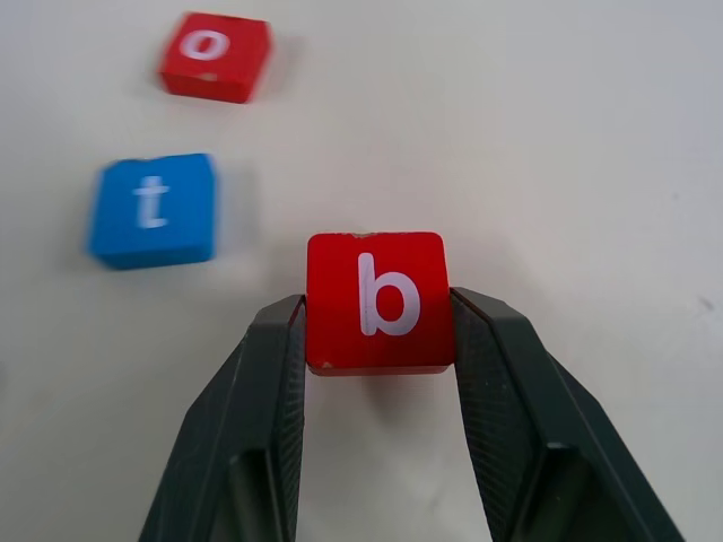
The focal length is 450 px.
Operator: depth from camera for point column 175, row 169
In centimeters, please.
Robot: It's 12.1 centimeters away.
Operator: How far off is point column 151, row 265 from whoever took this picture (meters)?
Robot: 0.117 meters from the camera.
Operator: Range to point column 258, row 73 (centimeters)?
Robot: I'd estimate 14.6 centimeters.
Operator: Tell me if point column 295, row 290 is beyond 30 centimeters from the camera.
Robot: no
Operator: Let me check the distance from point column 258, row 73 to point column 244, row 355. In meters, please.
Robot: Looks like 0.110 meters.
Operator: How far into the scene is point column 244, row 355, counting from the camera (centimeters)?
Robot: Around 7.0 centimeters.
